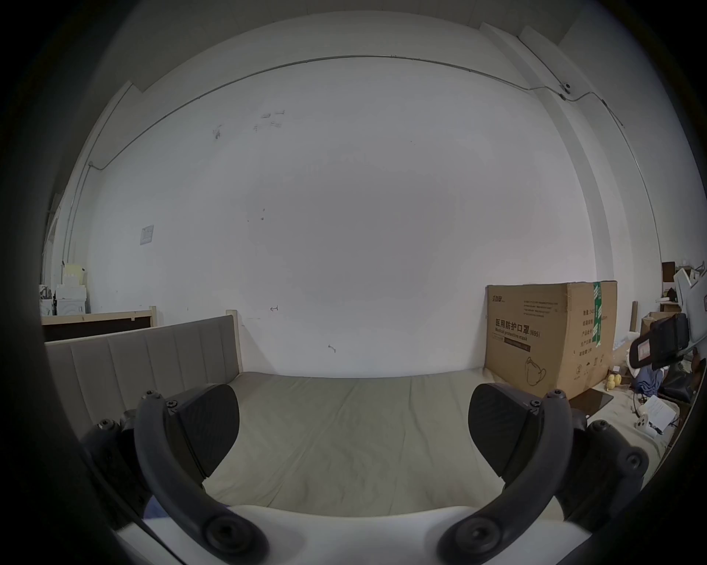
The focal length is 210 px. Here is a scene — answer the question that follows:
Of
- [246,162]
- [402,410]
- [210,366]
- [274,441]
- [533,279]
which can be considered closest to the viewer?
[274,441]

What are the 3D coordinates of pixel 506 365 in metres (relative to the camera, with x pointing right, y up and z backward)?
(0.792, -0.426, -0.841)

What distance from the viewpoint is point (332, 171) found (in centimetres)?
115.9

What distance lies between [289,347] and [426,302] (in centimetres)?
82.2

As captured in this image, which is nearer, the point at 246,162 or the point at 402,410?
the point at 402,410

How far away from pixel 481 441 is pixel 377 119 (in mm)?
1641

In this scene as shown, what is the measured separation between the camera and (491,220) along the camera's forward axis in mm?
1107

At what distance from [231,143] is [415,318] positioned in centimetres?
183.2

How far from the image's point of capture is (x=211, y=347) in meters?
0.86

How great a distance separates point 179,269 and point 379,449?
1.63 metres

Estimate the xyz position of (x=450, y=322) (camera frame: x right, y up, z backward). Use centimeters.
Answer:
(55.6, -22.5, -110.1)

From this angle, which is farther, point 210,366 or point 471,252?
point 471,252

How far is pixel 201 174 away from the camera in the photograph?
1208 millimetres

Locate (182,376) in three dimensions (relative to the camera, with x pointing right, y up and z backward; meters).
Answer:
(-0.716, -0.388, -0.618)

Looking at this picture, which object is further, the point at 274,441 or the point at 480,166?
the point at 480,166

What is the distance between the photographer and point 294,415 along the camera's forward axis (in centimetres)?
68.5

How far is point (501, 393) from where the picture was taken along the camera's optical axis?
0.06m

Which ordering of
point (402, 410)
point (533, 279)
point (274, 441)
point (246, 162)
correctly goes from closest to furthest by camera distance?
point (274, 441) < point (402, 410) < point (533, 279) < point (246, 162)

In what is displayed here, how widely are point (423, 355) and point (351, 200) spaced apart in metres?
0.98

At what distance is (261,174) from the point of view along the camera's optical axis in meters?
1.18

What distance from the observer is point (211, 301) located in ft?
3.82

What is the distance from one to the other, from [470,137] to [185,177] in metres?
2.27

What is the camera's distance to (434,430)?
21.88 inches
